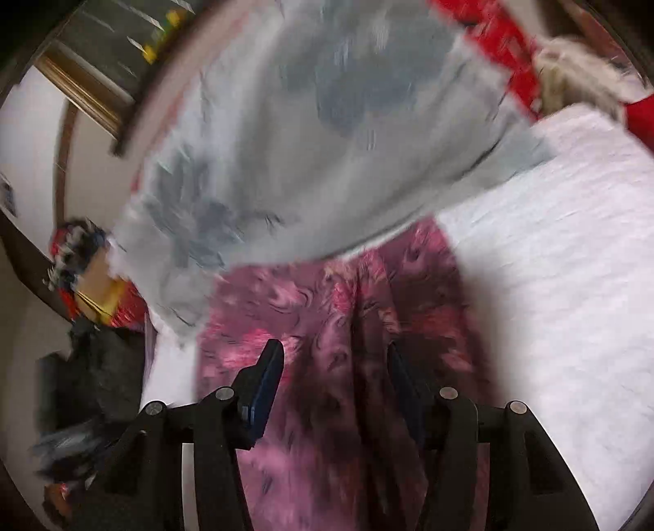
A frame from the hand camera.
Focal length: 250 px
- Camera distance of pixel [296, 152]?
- 17.0 centimetres
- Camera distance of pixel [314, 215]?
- 19.8 centimetres
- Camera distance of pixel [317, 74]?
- 13.3 centimetres
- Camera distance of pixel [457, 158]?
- 14.8 centimetres
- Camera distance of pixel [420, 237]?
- 18.8 centimetres
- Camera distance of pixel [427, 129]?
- 14.0 centimetres
